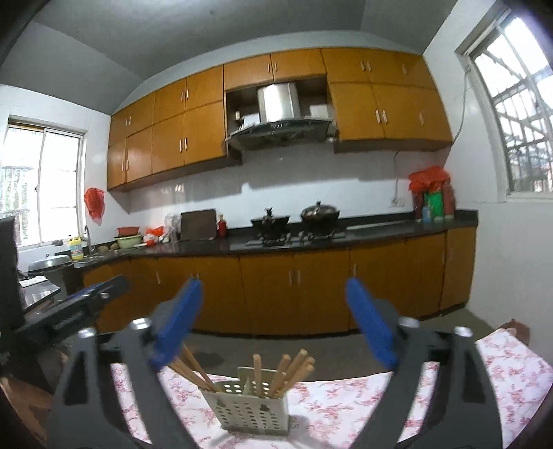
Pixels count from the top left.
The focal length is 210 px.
[request] Which is more close to camera, point column 148, row 216 or point column 315, row 239?
[reply] point column 315, row 239
[request] Which is closer: point column 166, row 70, point column 298, row 340?
[reply] point column 298, row 340
[request] Point column 302, row 259 — depth?
[reply] around 4.6 ft
[request] Estimate the real-world distance between point column 298, row 340 and point column 166, row 70.
[reply] around 10.3 ft
[request] Estimate the distance between the camera and point column 349, row 115.
[reply] around 4.8 ft
[request] Point column 110, row 123 is how far from the camera?
[reply] around 6.1 ft
